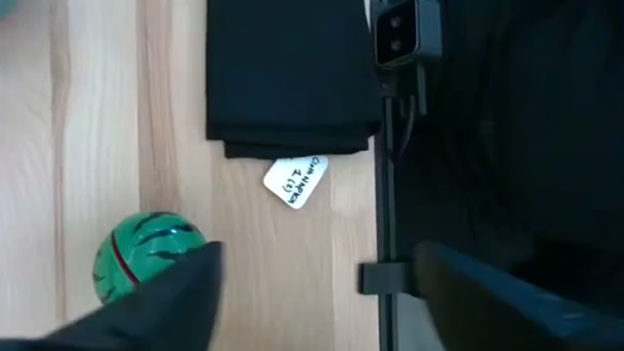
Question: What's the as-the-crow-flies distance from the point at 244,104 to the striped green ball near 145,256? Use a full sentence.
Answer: Measured in 3D, the distance from the point at 244,104 to the striped green ball near 145,256 is 12.0 centimetres.

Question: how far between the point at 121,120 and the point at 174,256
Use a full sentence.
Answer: The point at 121,120 and the point at 174,256 are 9.7 centimetres apart.

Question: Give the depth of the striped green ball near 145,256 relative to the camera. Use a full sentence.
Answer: The distance between the camera and the striped green ball near 145,256 comes out to 18.3 centimetres.

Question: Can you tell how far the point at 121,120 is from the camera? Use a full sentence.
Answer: The scene depth at the point at 121,120 is 23.1 centimetres.

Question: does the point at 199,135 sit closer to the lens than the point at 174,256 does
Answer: No.

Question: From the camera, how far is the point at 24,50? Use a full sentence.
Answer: The depth of the point at 24,50 is 20.8 centimetres.

